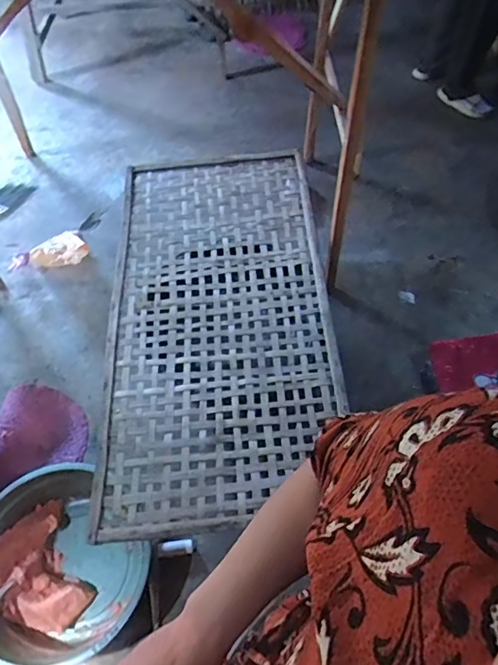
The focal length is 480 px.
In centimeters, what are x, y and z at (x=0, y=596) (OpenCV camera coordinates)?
(-54.3, 57.8, 108.5)

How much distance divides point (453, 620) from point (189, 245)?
138.3 cm

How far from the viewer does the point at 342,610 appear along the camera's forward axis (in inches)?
9.91

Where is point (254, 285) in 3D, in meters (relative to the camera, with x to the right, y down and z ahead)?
(0.015, -0.138, 1.410)

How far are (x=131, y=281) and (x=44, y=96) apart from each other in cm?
137.4

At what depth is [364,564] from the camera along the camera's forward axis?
25.7 centimetres

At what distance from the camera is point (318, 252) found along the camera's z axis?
149.3 centimetres

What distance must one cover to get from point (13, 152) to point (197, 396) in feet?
4.801

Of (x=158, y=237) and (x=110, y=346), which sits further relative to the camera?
(x=158, y=237)

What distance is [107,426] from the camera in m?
1.201

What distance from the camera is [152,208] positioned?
5.190 ft

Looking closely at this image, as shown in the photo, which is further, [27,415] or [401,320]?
[401,320]

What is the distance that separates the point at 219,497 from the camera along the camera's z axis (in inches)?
43.49

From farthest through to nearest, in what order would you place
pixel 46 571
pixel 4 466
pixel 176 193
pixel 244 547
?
pixel 176 193
pixel 4 466
pixel 46 571
pixel 244 547

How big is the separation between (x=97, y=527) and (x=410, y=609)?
3.207ft

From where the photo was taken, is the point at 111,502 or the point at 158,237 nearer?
the point at 111,502

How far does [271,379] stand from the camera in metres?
1.260

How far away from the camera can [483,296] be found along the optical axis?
161.5cm

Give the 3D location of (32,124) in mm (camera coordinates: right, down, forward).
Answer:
(-909, -876, 2033)

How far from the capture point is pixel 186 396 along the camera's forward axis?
48.71 inches

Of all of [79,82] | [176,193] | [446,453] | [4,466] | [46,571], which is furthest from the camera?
[79,82]

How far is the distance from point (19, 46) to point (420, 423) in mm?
2473

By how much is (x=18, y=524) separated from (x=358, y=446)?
1.177 meters
